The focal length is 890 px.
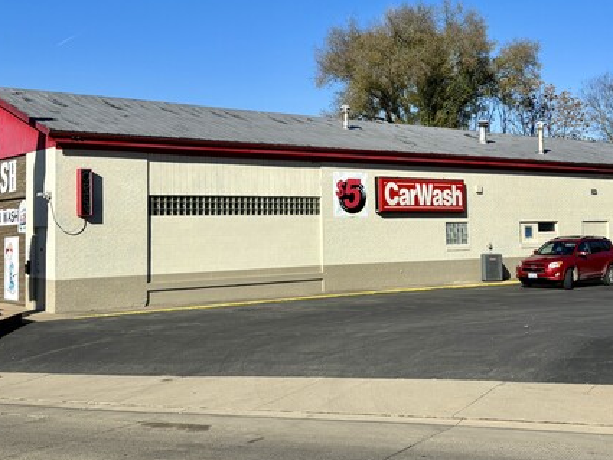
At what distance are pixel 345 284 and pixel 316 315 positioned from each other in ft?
23.2

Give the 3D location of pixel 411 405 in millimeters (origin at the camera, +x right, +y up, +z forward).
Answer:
(1354, -2243, 11534)

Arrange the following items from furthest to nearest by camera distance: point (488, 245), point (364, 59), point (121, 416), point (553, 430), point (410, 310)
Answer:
point (364, 59) > point (488, 245) > point (410, 310) > point (121, 416) > point (553, 430)

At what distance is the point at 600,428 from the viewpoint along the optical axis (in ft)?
32.3

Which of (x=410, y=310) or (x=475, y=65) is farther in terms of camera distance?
(x=475, y=65)

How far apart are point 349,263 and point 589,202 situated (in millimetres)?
13025

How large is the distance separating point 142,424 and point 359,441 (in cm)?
300

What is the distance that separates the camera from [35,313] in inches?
876

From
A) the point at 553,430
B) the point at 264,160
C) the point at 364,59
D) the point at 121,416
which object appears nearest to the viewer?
the point at 553,430

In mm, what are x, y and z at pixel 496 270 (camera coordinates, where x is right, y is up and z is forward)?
(6719, -1413, 31275)

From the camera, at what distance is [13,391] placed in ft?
46.7

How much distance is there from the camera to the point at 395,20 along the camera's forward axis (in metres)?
60.4

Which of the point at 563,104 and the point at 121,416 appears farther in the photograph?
the point at 563,104

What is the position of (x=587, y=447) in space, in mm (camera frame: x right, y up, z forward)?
(2799, -2157, 8917)

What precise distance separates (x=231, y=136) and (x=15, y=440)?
16891 millimetres

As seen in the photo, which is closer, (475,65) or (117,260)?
(117,260)

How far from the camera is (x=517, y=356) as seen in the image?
45.5 feet

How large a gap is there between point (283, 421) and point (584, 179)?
27552 mm

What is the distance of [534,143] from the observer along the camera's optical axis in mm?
39251

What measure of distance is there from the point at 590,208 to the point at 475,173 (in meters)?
7.05

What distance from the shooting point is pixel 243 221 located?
2566 centimetres

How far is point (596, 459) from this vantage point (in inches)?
330

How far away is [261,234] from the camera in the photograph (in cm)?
2606
